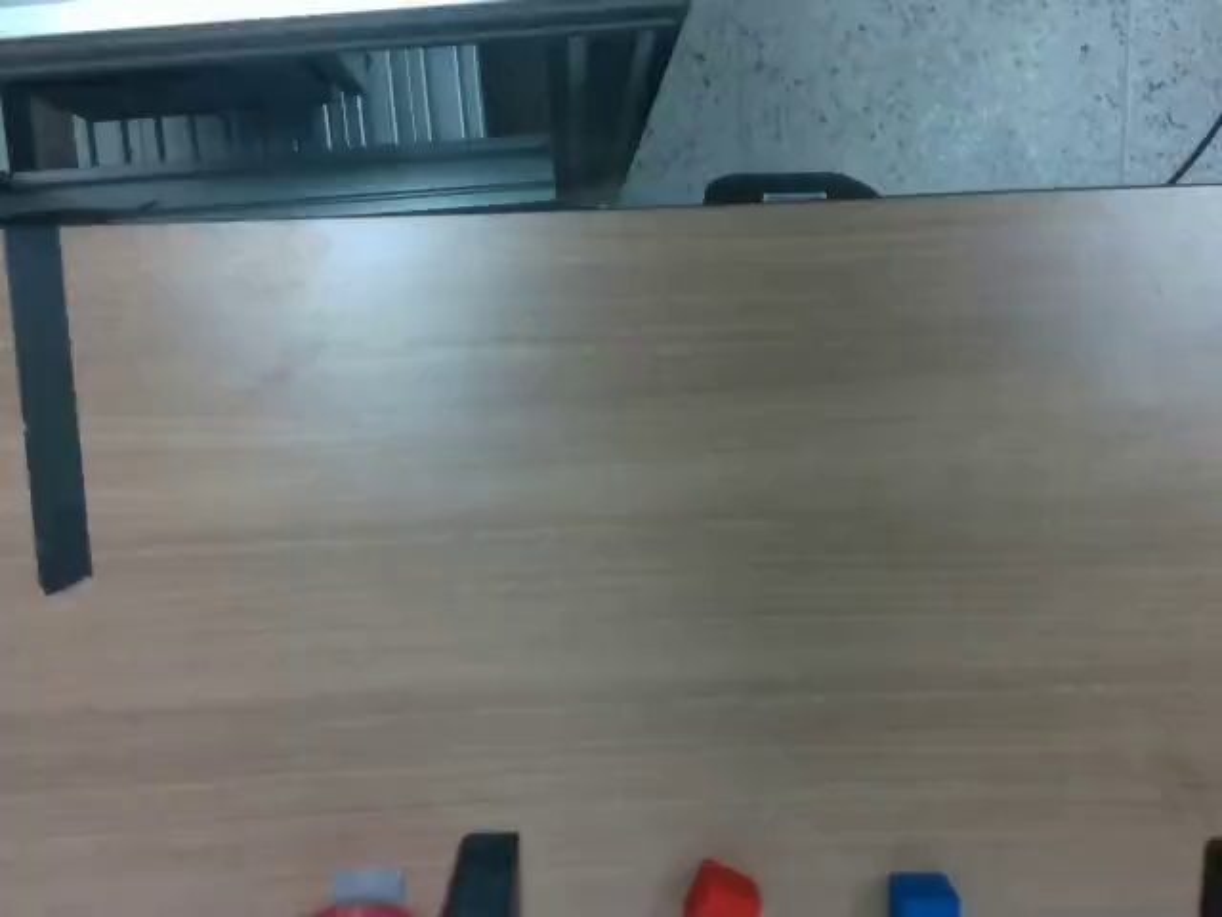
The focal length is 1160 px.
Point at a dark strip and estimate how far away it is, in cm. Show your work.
Position in the image: (50, 409)
Opposite edges: (31, 224), (65, 587)
Size in pixels = √((65 - 31)² + (587 - 224)²) = 365 px
True size ≈ 15.6 cm
Distance from the camera = focal length · true size / size in pixels = 1160 · 15.6 / 365 = 49.6 cm
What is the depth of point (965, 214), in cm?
51.1
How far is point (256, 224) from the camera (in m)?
0.50
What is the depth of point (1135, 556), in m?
0.53
